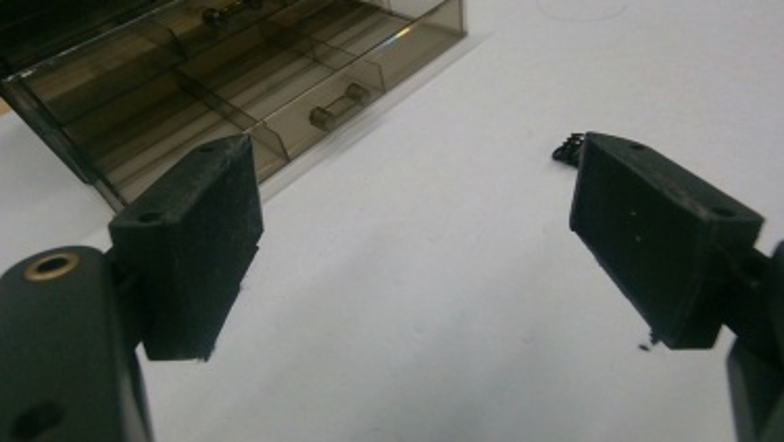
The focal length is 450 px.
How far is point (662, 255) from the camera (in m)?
0.08
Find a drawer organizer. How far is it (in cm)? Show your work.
Location: (155, 48)
Edges: (2, 95), (462, 3)
Size in the image = sqrt((462 - 2)^2 + (95 - 3)^2) = 469 px
Real size: about 24.4 cm
Depth = focal length * real size / size in the image = 450 * 24.4 / 469 = 23.4 cm
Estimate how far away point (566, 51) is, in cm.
26.6
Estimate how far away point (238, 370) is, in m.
0.16
